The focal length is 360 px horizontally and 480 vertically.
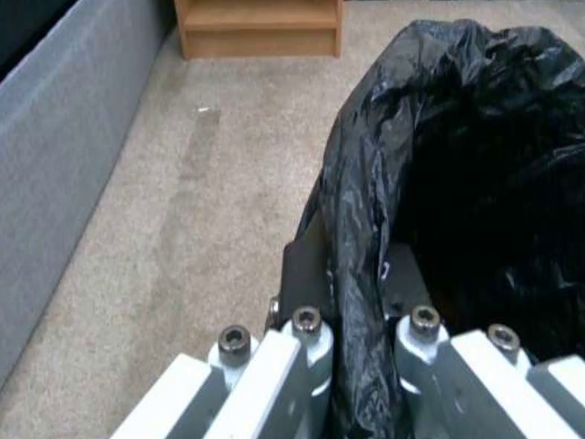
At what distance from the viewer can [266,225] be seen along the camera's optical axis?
0.577 m

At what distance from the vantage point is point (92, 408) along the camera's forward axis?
1.372 feet

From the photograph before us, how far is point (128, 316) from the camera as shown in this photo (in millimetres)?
488

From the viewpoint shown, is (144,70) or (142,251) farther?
(144,70)

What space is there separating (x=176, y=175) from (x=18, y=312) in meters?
0.284

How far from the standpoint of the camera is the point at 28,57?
520 millimetres

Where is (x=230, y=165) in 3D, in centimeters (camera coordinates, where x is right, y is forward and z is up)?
(-11.2, 67.1, 7.4)

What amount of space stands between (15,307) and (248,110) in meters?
0.488

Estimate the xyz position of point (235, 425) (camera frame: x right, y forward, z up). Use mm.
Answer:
(-11, 67, -29)

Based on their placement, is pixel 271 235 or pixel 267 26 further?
pixel 267 26

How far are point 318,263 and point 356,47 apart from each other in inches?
36.32

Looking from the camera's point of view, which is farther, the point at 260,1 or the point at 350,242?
the point at 260,1

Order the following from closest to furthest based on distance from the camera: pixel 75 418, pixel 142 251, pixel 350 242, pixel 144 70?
pixel 350 242 < pixel 75 418 < pixel 142 251 < pixel 144 70

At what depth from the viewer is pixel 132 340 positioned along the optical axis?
1.530ft

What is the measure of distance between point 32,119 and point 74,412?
0.281 m

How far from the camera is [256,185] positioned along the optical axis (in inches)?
25.08

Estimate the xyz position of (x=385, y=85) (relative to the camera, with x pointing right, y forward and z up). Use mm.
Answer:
(32, 123, 34)

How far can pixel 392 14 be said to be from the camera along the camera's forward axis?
1.078 meters

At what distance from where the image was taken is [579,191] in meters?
0.157

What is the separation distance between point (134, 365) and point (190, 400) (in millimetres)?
421

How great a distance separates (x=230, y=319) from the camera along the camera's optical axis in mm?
478

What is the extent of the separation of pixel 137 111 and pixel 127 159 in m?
0.132

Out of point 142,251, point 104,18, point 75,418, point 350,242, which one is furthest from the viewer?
point 104,18
